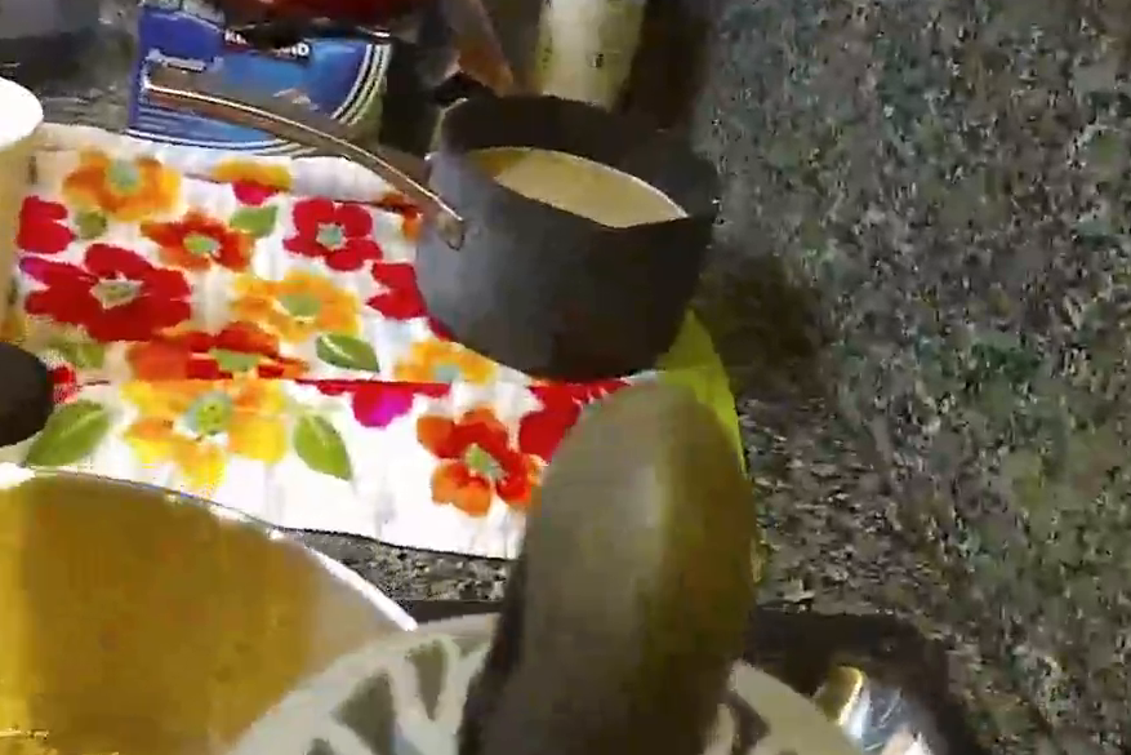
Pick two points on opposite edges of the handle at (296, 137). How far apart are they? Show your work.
Physical size ≈ 16.6 cm
Edge pixels: (143, 65), (463, 216)
Size in pixels = √((463 − 143)² + (216 − 65)²) = 354 px
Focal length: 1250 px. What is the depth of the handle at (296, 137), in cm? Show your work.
Depth = focal length × physical size ÷ size in pixels = 1250 × 16.6 ÷ 354 = 58.6 cm
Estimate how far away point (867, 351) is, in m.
0.645
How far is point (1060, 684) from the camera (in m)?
0.484
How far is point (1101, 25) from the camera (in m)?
0.495
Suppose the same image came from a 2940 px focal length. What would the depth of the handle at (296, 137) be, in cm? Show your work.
Depth = focal length × physical size ÷ size in pixels = 2940 × 16.6 ÷ 354 = 137.9 cm
